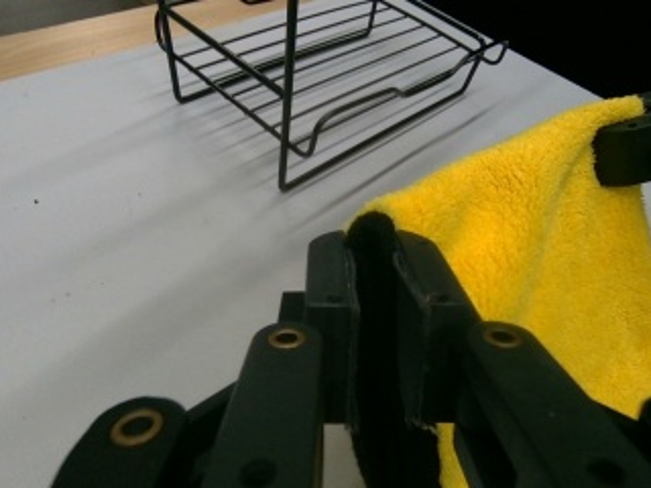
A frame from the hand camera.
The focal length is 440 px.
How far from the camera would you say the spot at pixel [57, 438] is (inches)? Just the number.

6.2

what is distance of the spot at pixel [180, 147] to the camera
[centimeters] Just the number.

26.4

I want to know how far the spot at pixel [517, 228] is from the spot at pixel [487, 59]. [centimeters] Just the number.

33.0

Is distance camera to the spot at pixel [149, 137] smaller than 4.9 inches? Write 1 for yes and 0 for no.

0

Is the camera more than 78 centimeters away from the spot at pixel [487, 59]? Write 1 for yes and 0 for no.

0

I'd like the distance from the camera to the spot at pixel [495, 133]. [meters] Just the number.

0.329

